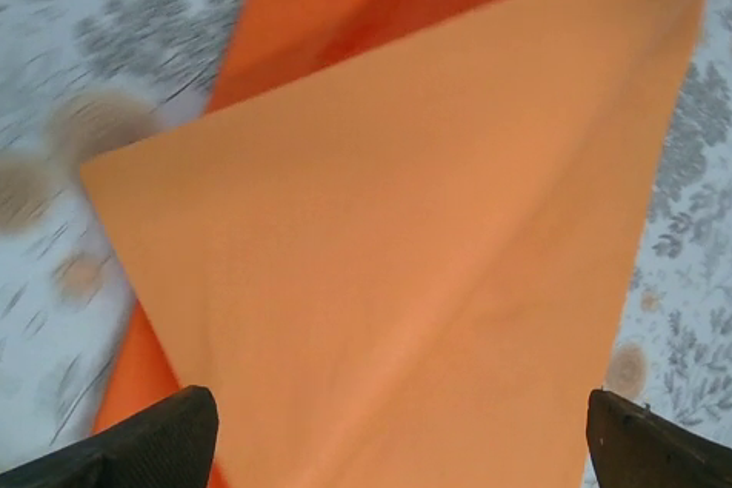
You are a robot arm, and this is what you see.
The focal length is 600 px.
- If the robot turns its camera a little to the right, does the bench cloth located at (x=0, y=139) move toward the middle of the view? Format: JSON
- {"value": "no"}
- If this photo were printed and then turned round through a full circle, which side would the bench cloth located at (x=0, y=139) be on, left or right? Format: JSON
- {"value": "left"}
